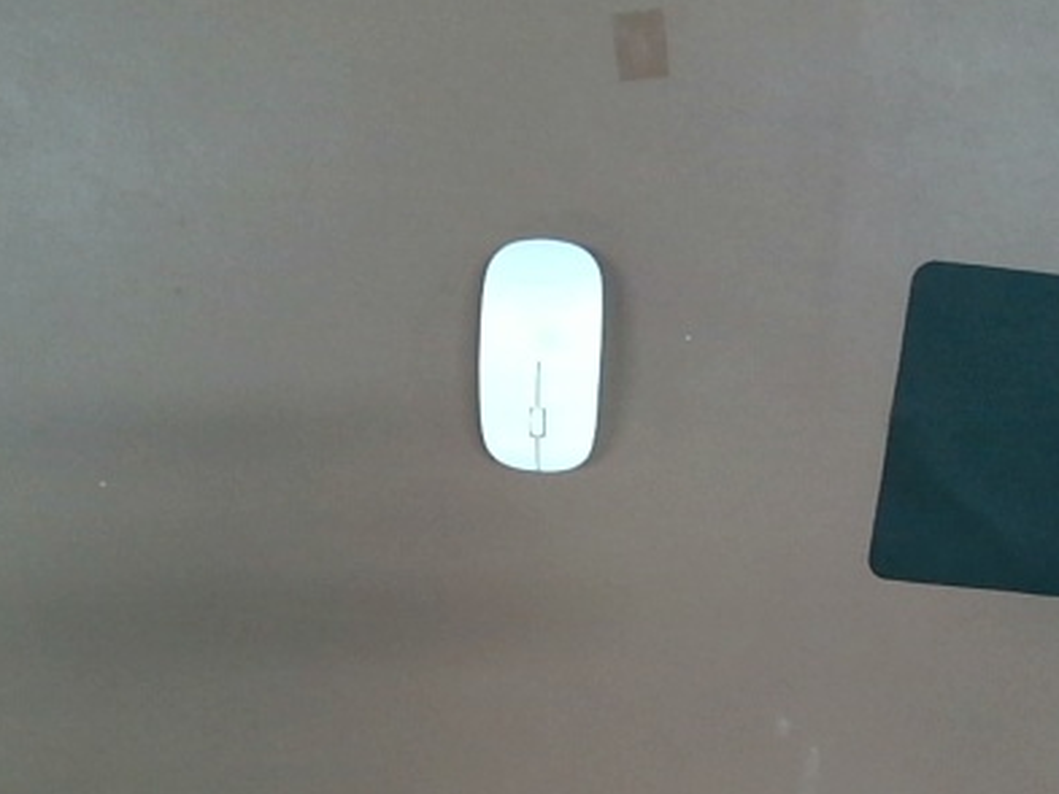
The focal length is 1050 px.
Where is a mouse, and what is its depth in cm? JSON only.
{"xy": [541, 309], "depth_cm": 50.3}
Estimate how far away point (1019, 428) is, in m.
0.53
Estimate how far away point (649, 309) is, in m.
0.51
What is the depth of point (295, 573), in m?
0.55
